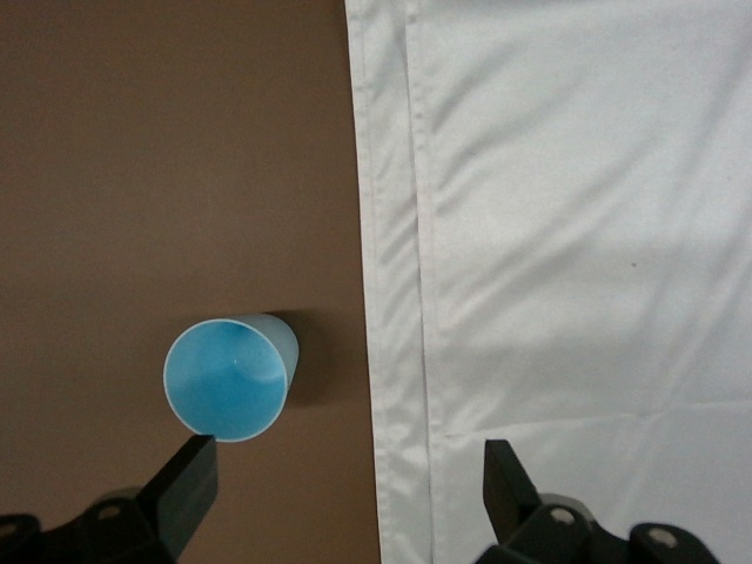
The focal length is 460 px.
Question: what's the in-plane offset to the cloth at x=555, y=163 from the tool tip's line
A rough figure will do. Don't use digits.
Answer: Right by one hundred thirty-eight millimetres and up by one hundred thirty-seven millimetres

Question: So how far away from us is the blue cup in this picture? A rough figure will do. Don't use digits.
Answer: Three hundred fifty-one millimetres

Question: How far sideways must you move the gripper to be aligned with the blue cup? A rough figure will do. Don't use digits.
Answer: Left by one hundred seven millimetres

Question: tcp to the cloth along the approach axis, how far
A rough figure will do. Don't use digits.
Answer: One hundred eighty-one millimetres

